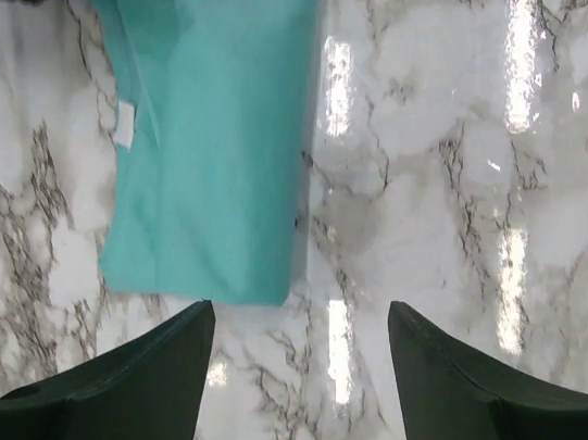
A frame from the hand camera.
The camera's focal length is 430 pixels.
[INFO] fingertip plane to the fabric located at <212, 64> (meters): 0.122
[INFO] lateral correction for the fabric located at <212, 64>: left
